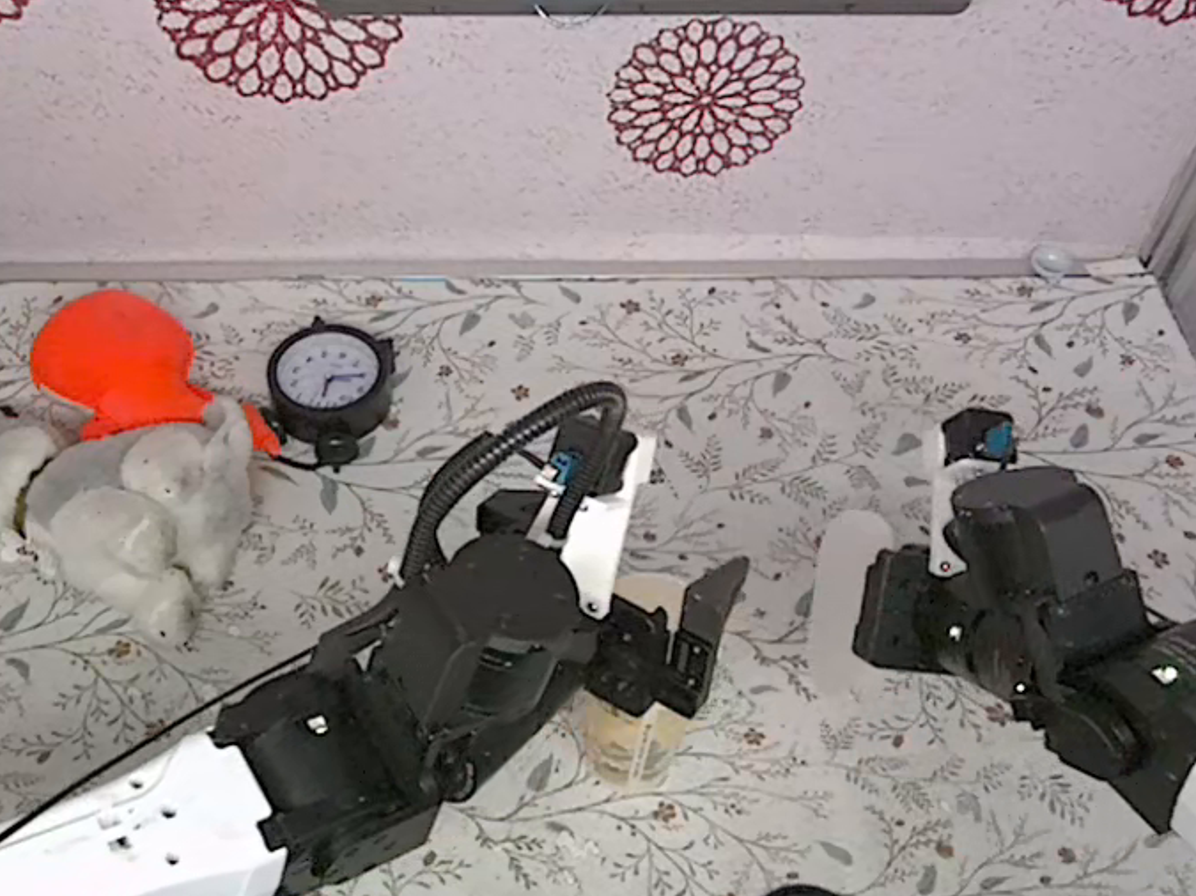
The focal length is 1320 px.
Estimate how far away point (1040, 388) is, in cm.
116.0
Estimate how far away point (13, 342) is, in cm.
118.5
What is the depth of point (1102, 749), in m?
0.55
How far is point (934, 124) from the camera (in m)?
1.17
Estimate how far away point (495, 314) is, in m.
1.21
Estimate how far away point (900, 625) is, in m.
0.72
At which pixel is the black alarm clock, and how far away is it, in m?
(332, 383), 1.118 m
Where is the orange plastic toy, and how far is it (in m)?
(124, 356), 1.081 m
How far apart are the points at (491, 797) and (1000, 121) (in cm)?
73.5
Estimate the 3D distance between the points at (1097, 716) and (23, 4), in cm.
92.5
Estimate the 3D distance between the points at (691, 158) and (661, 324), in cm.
15.5
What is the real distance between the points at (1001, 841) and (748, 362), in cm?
45.0
